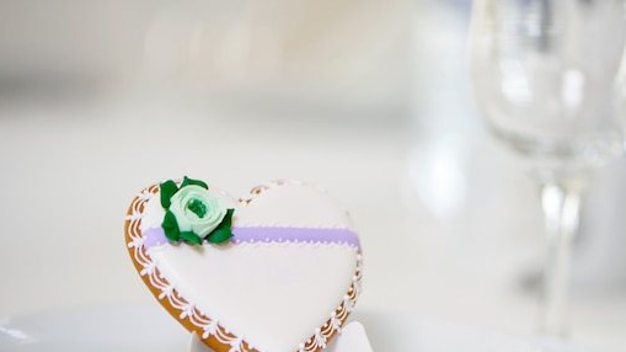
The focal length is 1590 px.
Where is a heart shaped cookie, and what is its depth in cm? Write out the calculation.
Location: (249, 268)
Edges: (126, 219), (352, 308)
Size in the image = √((352 - 126)² + (308 - 219)²) = 243 px
Actual size ≈ 8.1 cm
Distance = focal length · actual size / size in the image = 1590 · 8.1 / 243 = 53.0 cm
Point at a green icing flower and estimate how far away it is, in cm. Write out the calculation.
Location: (194, 213)
Edges: (160, 190), (231, 236)
Size in the image = √((231 - 160)² + (236 - 190)²) = 85 px
Actual size ≈ 2.8 cm
Distance = focal length · actual size / size in the image = 1590 · 2.8 / 85 = 52.4 cm
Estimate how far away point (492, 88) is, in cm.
73.9
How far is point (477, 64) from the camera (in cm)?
73.7
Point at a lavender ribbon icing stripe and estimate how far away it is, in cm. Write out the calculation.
Location: (271, 236)
Edges: (143, 234), (357, 234)
Size in the image = 357 - 143 = 214 px
Actual size ≈ 7.3 cm
Distance = focal length · actual size / size in the image = 1590 · 7.3 / 214 = 54.2 cm
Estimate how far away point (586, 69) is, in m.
0.74
